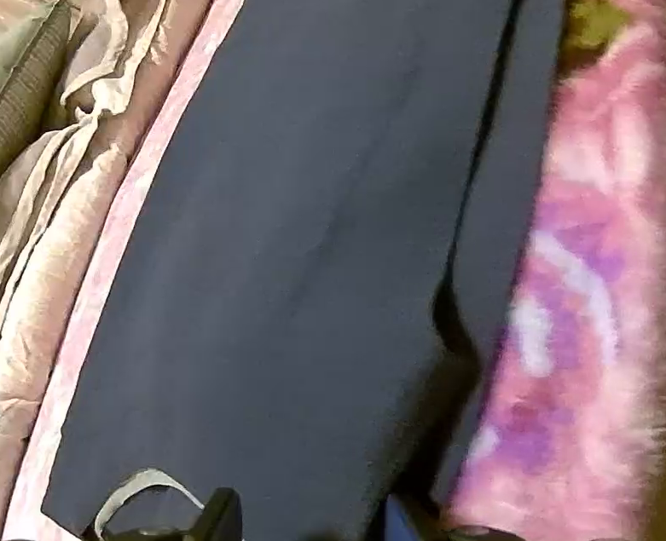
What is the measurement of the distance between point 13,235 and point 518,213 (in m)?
0.752

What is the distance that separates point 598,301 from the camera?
131mm

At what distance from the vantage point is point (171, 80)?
0.883m

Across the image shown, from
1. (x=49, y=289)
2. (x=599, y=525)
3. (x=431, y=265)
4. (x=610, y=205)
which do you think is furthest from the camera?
(x=49, y=289)

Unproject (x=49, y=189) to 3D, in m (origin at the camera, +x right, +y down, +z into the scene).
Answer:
(-0.378, -0.117, 0.773)

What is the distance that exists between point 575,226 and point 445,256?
38mm

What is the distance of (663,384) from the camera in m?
0.114

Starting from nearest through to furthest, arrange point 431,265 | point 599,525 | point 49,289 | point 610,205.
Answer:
1. point 599,525
2. point 610,205
3. point 431,265
4. point 49,289

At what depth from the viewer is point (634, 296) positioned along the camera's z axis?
0.407ft

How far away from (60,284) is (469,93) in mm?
667

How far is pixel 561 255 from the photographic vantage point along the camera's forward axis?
0.145m

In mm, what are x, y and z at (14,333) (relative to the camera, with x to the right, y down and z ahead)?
(-392, 69, 697)

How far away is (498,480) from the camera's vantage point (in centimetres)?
13.1

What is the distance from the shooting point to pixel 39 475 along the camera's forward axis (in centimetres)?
55.6

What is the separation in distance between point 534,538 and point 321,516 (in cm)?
6.0

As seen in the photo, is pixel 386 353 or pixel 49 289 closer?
pixel 386 353

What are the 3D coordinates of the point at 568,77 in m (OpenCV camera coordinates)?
(0.068, -0.058, 0.168)

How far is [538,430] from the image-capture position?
12.8cm

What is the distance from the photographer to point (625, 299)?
12.5cm

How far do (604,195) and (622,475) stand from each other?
0.220ft

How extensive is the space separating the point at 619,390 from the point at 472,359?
1.62 inches

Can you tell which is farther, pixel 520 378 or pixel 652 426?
pixel 520 378
